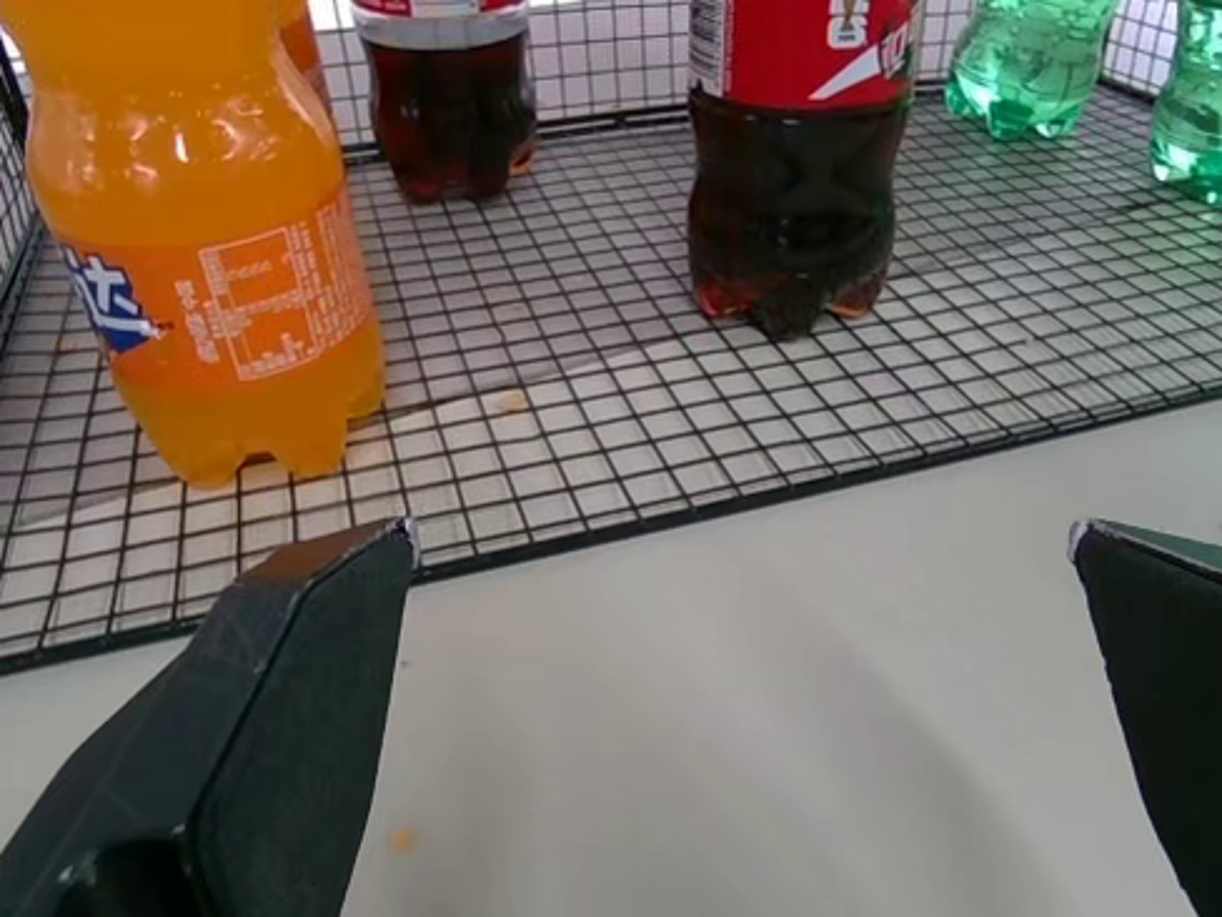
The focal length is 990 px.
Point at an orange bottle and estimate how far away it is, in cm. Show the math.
Pixel: (179, 201)
Endpoints: (41, 211), (334, 132)
Size in pixels = √((334 - 41)² + (211 - 132)²) = 303 px
Physical size ≈ 6.0 cm
Distance from the camera = focal length × physical size / size in pixels = 990 × 6.0 / 303 = 19.6 cm
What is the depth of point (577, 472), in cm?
24.4
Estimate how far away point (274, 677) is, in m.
0.070
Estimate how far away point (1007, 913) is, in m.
0.157
